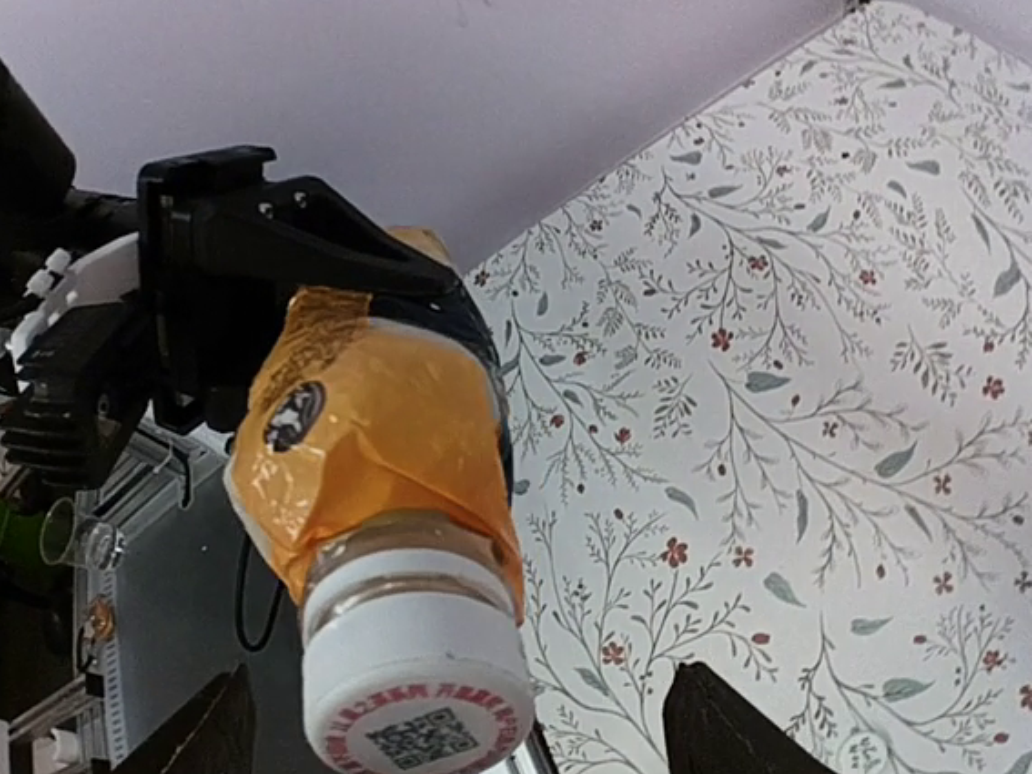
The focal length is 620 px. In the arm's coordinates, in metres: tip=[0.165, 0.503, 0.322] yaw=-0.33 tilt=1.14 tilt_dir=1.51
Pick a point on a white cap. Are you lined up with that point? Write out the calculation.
White cap: at (419, 698)
Going straight down, the gripper lands at: (460, 704)
Error right in the image ≈ 0.013 m (measured in the arm's xy plane; from this camera angle, the point appears left of the landing spot)
Error up in the image ≈ -0.003 m
Image right, in the arm's axes = (cos(yaw), sin(yaw)) = (cos(-0.33), sin(-0.33)) = (0.946, -0.324)
Image up, in the arm's axes = (-sin(yaw), cos(yaw)) = (0.324, 0.946)
Move = error right * image right + error up * image up = 0.013 * (0.946, -0.324) + (-0.003) * (0.324, 0.946) = (0.011, -0.007) m
Goal = tip + move = (0.165, 0.503) + (0.011, -0.007) = (0.176, 0.496) m
Distance to move = sqrt(0.011^2 + (-0.007)^2) = 0.013 m
Lined up (within 0.02 m)? 0.013 < 0.02, so yes
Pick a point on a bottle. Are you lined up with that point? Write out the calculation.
Bottle: at (366, 479)
Going straight down, the gripper lands at: (460, 704)
Error right in the image ≈ 0.005 m (measured in the arm's xy plane; from this camera angle, the point appears left of the landing spot)
Error up in the image ≈ 0.027 m
Image right, in the arm's axes = (cos(yaw), sin(yaw)) = (cos(-0.33), sin(-0.33)) = (0.946, -0.324)
Image up, in the arm's axes = (-sin(yaw), cos(yaw)) = (0.324, 0.946)
Move = error right * image right + error up * image up = 0.005 * (0.946, -0.324) + 0.027 * (0.324, 0.946) = (0.013, 0.024) m
Goal = tip + move = (0.165, 0.503) + (0.013, 0.024) = (0.178, 0.527) m
Distance to move = sqrt(0.013^2 + 0.024^2) = 0.027 m
Lined up (within 0.02 m)? 0.027 >= 0.02, so no
